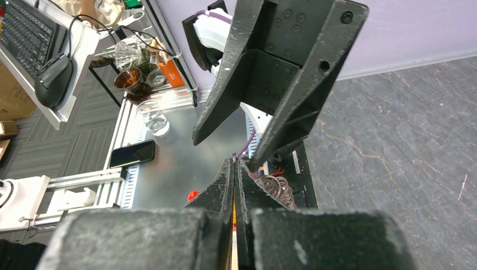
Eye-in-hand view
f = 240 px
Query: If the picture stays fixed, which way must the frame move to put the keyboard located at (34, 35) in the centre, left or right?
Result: left
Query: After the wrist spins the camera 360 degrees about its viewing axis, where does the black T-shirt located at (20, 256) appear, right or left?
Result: left
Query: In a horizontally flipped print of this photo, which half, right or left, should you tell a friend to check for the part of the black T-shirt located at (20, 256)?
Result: right
